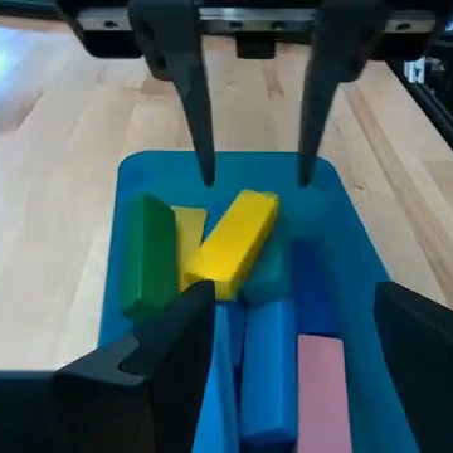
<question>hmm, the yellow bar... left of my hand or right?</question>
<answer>Left</answer>
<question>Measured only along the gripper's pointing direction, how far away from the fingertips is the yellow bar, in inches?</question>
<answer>4.3 in</answer>
